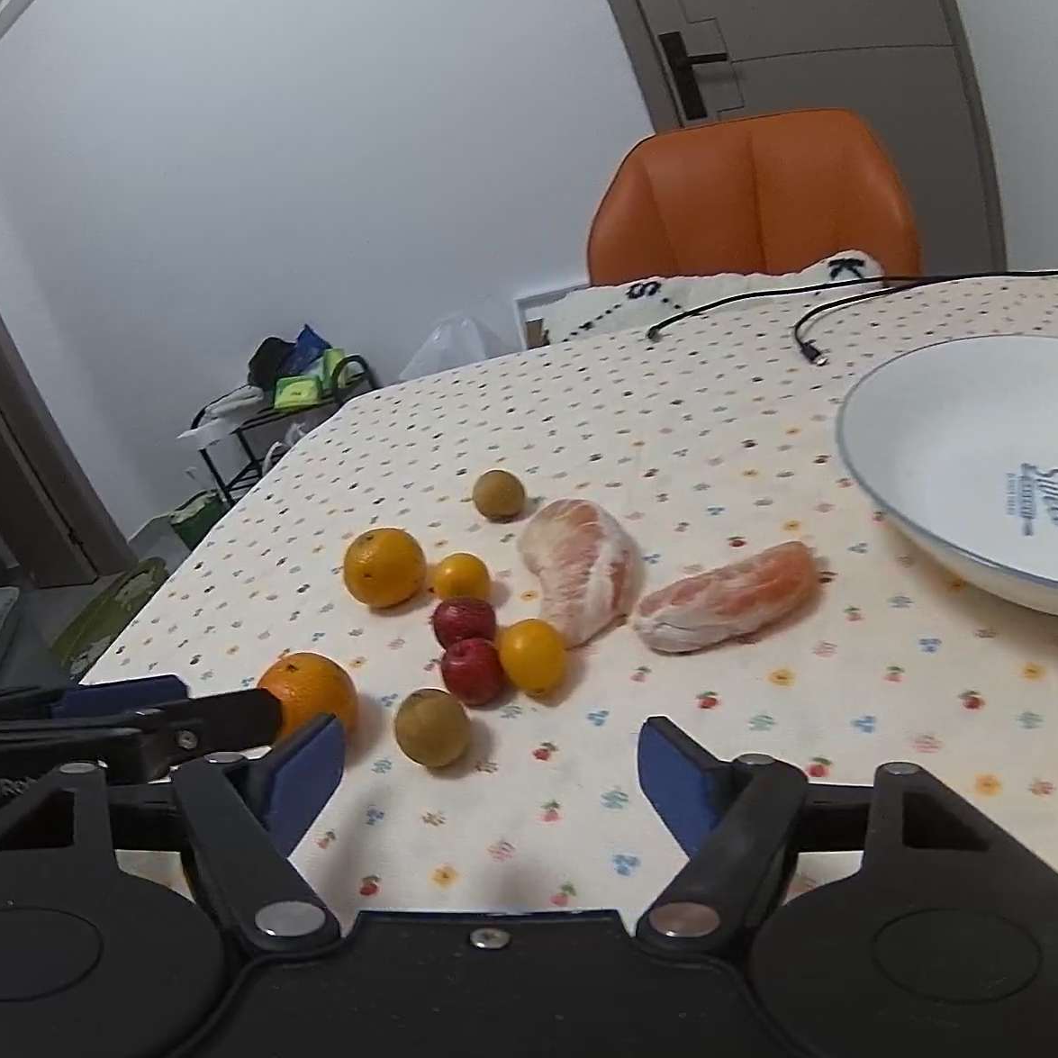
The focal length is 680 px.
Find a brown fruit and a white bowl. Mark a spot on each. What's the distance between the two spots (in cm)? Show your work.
Brown fruit: at (432, 724), depth ≈ 22.1 cm
White bowl: at (1033, 464), depth ≈ 22.8 cm
Difference in the image plane ≈ 28.2 cm
Depth difference = 22.8 − 22.1 = 0.7 cm
Straight-line distance = √(difference in the image plane² + depth difference²) = √(28.2² + 0.7²) = 28.2 cm
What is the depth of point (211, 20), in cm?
137.1
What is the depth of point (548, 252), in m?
1.665
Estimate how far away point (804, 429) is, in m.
0.327
